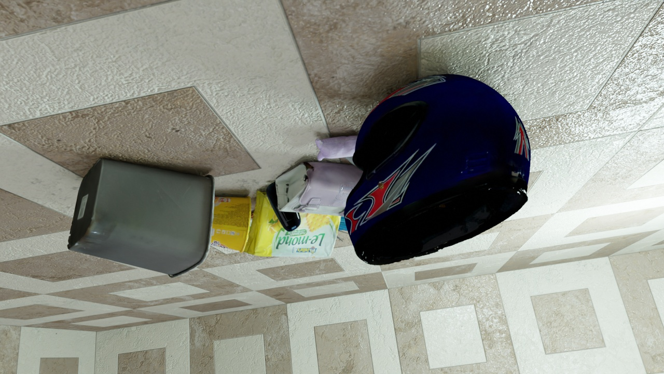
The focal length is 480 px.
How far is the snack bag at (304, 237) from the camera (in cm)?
118.6
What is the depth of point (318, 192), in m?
1.012
